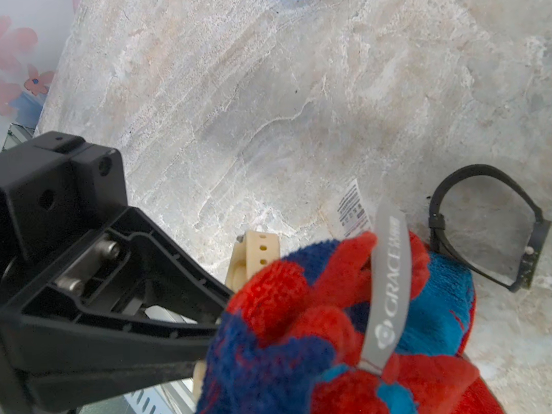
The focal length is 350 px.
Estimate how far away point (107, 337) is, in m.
0.115
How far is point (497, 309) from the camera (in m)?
0.229
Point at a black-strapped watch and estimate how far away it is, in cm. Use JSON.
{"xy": [440, 245], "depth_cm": 24.4}
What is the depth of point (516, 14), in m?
0.236
